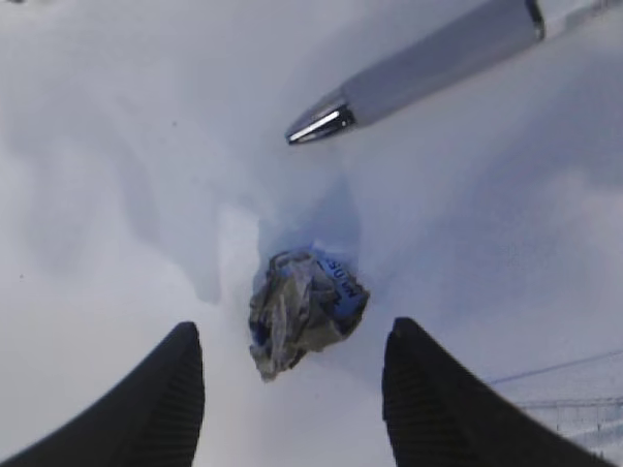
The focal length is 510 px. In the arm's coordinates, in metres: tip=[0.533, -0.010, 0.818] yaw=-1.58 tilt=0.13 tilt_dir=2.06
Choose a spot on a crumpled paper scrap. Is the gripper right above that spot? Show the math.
Crumpled paper scrap: pixel (303, 311)
Where the gripper would land: (291, 320)
Error right in the picture: about 0.003 m
Error up in the picture: about 0.002 m
Picture right, in the arm's axes = (cos(yaw), sin(yaw)) = (cos(-1.58), sin(-1.58)) = (-0.009, -1.000)
Picture up, in the arm's axes = (-sin(yaw), cos(yaw)) = (1.000, -0.009)
Move = error right * picture right + error up * picture up = 0.003 * (-0.009, -1.000) + 0.002 * (1.000, -0.009) = (0.002, -0.003) m
Goal = tip + move = (0.533, -0.010) + (0.002, -0.003) = (0.535, -0.013) m
Length of the move = sqrt(0.002^2 + (-0.003)^2) = 0.004 m
Lined up (within 0.02 m)? 0.004 < 0.02, so yes
